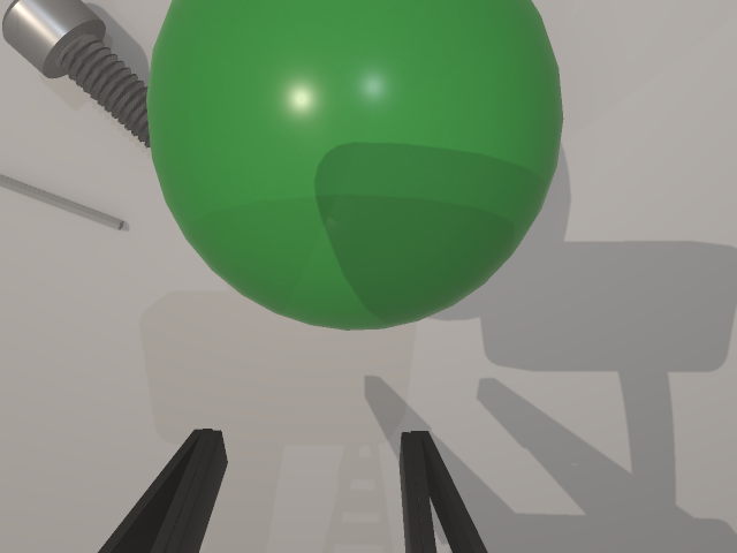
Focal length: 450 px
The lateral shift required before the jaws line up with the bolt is 5 centimeters left.
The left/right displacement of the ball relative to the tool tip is 1 centimeter right.
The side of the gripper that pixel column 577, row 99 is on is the right.
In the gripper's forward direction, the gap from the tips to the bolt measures 5 centimeters.
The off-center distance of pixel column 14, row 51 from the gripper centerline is 8 centimeters left.
